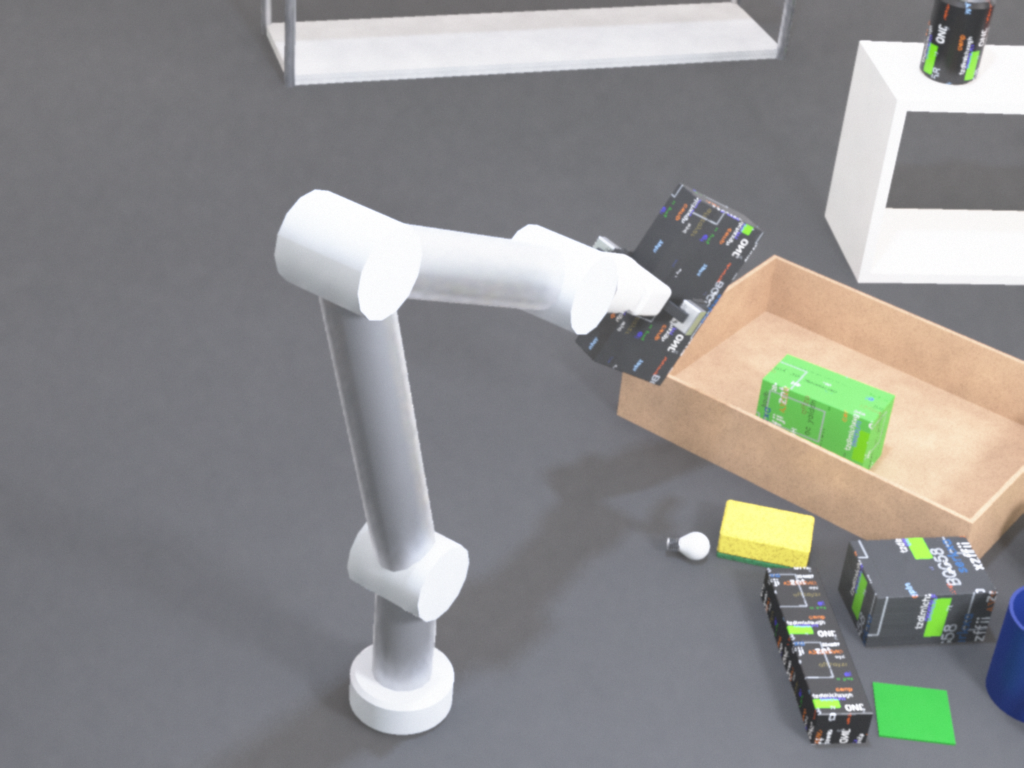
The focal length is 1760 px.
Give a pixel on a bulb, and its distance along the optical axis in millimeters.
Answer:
(690, 545), 1675 millimeters

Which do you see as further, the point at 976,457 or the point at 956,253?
the point at 956,253

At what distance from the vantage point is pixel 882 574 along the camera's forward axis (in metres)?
1.599

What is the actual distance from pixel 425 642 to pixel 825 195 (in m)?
1.121

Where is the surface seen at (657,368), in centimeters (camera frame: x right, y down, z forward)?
(13.7, -1.5, 166.7)

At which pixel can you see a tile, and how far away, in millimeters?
[913, 713], 1536 millimeters

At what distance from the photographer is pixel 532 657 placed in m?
1.560

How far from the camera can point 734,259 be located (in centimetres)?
163.6

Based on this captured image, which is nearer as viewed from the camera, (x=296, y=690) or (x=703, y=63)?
(x=296, y=690)

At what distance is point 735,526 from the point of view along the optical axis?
5.537 ft

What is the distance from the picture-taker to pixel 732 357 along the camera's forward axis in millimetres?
1987

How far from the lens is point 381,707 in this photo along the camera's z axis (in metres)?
1.452

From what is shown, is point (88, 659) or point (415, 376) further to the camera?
point (415, 376)

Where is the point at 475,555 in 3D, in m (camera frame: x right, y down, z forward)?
(-0.035, 0.162, 1.670)

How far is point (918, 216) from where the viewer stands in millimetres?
2283

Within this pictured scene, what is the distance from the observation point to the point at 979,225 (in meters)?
2.275

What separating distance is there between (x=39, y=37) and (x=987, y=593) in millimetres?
1633

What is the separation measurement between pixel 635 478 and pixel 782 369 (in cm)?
19.5

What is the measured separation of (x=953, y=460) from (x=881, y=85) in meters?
0.486
